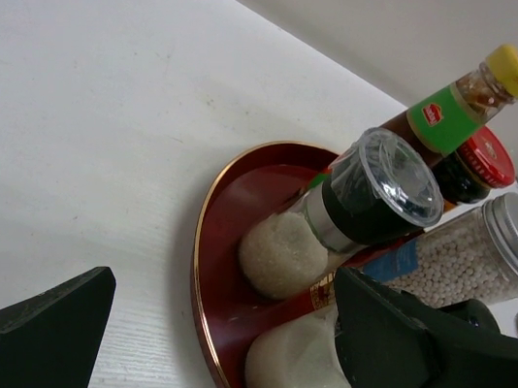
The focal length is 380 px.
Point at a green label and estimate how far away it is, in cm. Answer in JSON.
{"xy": [442, 120], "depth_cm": 23.7}
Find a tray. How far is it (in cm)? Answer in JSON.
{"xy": [268, 174], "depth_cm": 35.3}
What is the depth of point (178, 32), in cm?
38.6
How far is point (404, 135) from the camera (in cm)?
25.3
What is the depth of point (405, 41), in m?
0.544
